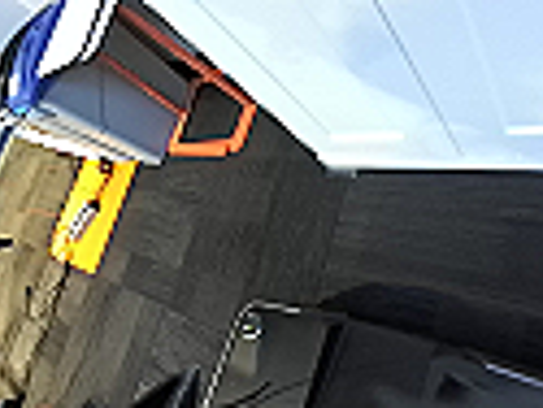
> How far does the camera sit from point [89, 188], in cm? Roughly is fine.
I'd estimate 214 cm.
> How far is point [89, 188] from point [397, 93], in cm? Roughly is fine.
My estimate is 189 cm.
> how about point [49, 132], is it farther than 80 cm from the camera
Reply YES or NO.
YES
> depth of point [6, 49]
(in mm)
The depth is 1633 mm.
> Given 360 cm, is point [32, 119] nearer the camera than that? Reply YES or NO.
YES
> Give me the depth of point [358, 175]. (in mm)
1147 mm from the camera.
